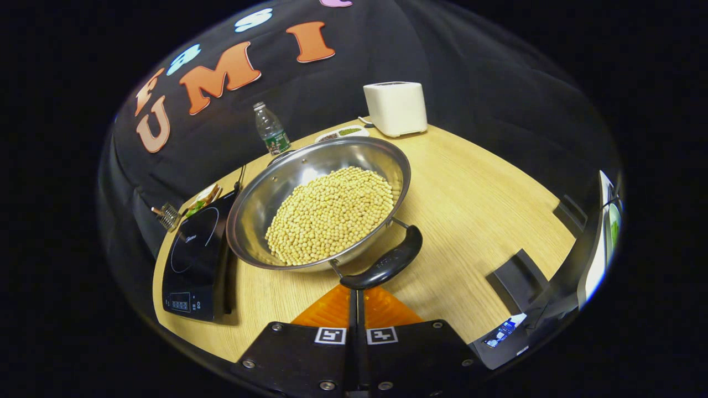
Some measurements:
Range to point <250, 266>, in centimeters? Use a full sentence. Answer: The depth of point <250, 266> is 22.9 centimeters.
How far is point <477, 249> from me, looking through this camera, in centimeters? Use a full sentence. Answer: The camera sees point <477, 249> at a depth of 16.4 centimeters.
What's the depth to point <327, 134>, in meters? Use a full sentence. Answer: The estimated depth of point <327, 134> from the camera is 0.575 meters.
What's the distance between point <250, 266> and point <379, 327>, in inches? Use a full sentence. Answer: Point <250, 266> and point <379, 327> sit about 9.5 inches from each other.
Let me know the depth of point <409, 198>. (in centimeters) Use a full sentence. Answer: The depth of point <409, 198> is 26.0 centimeters.
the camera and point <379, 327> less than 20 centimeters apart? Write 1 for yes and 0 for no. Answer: 1
